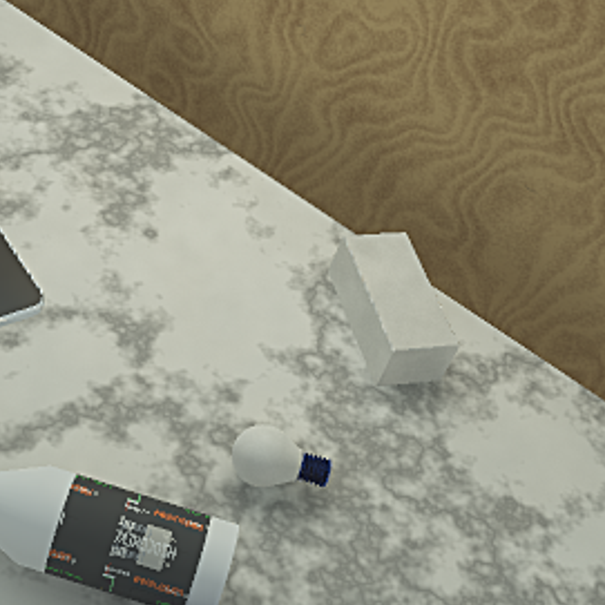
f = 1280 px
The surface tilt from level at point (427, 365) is 90 degrees.
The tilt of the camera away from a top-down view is 44 degrees.
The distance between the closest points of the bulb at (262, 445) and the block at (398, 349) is 0.081 m.
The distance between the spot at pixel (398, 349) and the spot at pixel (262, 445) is 0.116 m.
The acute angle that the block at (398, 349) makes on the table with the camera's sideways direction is 72 degrees.
